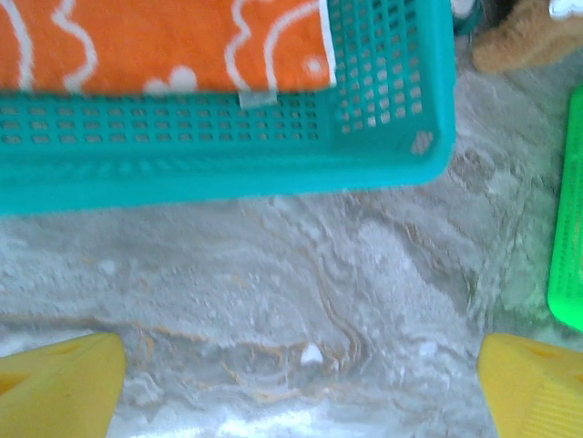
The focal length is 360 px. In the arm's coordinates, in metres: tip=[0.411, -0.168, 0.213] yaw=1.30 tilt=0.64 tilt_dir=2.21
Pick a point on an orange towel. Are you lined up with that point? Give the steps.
Orange towel: pixel (61, 46)
Where the gripper would land, going straight down: (194, 277)
Gap right in the image ≈ -0.085 m
Gap up in the image ≈ 0.148 m
Image right, in the arm's axes = (cos(yaw), sin(yaw)) = (cos(1.30), sin(1.30)) = (0.267, 0.964)
Image up, in the arm's axes = (-sin(yaw), cos(yaw)) = (-0.964, 0.267)
Move = gap right * image right + gap up * image up = -0.085 * (0.267, 0.964) + 0.148 * (-0.964, 0.267) = (-0.165, -0.042) m
New position = tip + move = (0.411, -0.168) + (-0.165, -0.042) = (0.246, -0.210) m
Distance to move = sqrt((-0.165)^2 + (-0.042)^2) = 0.170 m
Lined up (within 0.02 m)? 0.170 >= 0.02, so no
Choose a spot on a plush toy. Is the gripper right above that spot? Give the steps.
Plush toy: pixel (533, 38)
Where the gripper would land, going straight down: (194, 277)
Gap right in the image ≈ 0.313 m
Gap up in the image ≈ 0.225 m
Image right, in the arm's axes = (cos(yaw), sin(yaw)) = (cos(1.30), sin(1.30)) = (0.267, 0.964)
Image up, in the arm's axes = (-sin(yaw), cos(yaw)) = (-0.964, 0.267)
Move = gap right * image right + gap up * image up = 0.313 * (0.267, 0.964) + 0.225 * (-0.964, 0.267) = (-0.133, 0.362) m
New position = tip + move = (0.411, -0.168) + (-0.133, 0.362) = (0.278, 0.194) m
Distance to move = sqrt((-0.133)^2 + 0.362^2) = 0.386 m
Lined up (within 0.02 m)? 0.386 >= 0.02, so no
